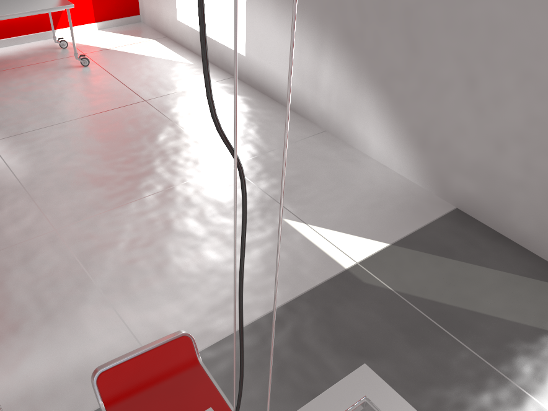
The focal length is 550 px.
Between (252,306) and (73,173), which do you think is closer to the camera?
(252,306)

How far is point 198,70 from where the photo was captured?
246 inches

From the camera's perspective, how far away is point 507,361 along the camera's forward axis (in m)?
3.11

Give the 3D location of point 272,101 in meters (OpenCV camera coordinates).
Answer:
(-0.02, -1.07, 5.68)

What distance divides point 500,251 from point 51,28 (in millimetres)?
5811

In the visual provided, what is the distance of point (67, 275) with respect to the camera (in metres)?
3.50

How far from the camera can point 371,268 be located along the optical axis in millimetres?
3689

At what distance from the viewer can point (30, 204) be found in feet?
13.4

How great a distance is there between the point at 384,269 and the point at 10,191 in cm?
287

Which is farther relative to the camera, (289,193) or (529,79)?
(289,193)

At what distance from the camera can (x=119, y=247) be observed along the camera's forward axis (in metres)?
3.74

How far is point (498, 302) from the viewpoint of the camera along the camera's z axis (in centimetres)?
348

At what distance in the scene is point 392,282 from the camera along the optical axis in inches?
141

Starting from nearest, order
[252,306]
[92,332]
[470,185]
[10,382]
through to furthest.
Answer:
[10,382] → [92,332] → [252,306] → [470,185]

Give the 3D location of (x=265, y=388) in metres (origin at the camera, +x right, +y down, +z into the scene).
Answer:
(-0.05, 0.97, 2.89)

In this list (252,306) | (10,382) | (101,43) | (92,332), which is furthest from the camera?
(101,43)

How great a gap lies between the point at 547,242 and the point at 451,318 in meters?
1.00

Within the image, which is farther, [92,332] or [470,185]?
[470,185]

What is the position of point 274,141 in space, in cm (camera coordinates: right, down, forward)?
(0, -58, 502)

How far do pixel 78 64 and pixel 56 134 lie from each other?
64.0 inches

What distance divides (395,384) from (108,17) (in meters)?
6.13

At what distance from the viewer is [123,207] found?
4.11 metres

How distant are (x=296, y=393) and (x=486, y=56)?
2495 millimetres
